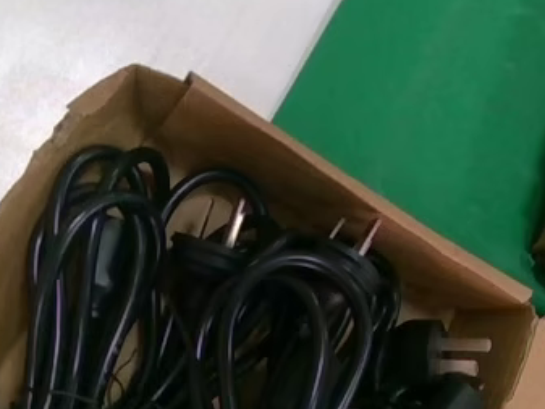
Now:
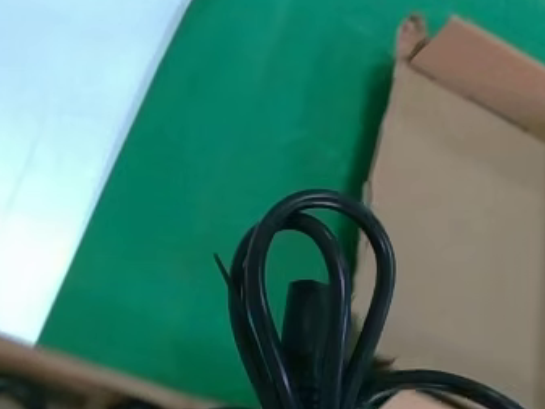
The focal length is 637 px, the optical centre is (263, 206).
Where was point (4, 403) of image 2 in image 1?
[228, 198]
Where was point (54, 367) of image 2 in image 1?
[310, 157]
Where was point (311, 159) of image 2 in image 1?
[533, 38]
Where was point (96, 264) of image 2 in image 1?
[319, 87]
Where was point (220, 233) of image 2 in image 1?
[439, 88]
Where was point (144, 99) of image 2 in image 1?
out of view
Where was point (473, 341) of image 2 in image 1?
out of view
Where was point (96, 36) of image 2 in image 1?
out of view
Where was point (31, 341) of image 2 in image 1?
hidden
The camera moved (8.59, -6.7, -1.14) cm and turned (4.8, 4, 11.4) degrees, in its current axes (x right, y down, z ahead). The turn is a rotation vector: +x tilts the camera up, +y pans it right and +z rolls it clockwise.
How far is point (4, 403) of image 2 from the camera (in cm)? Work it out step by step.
Same point in image 1: (228, 198)
Lens distortion: small
Corrected for the turn = (228, 198) rotated by (-4.8, -4, -11.4) degrees = (188, 263)
Parallax in x = 188 - 4 = 184 px
Pixels from centre = 188 - 263 = -75 px
Depth = (focal length * move right - pixels from centre * move ahead) / parallax = (637 * 8.59 - (-75) * (-1.14)) / 184 = (5471.83 - 85.5) / 184 = 5386.33 / 184 = 29.3 cm
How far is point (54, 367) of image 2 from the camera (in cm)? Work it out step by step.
Same point in image 1: (310, 157)
Lens distortion: small
Corrected for the turn = (310, 157) rotated by (-4.8, -4, -11.4) degrees = (260, 206)
Parallax in x = 260 - 54 = 206 px
Pixels from centre = 260 - 263 = -3 px
Depth = (focal length * move right - pixels from centre * move ahead) / parallax = (637 * 8.59 - (-3) * (-1.14)) / 206 = (5471.83 - 3.42) / 206 = 5468.41 / 206 = 26.5 cm
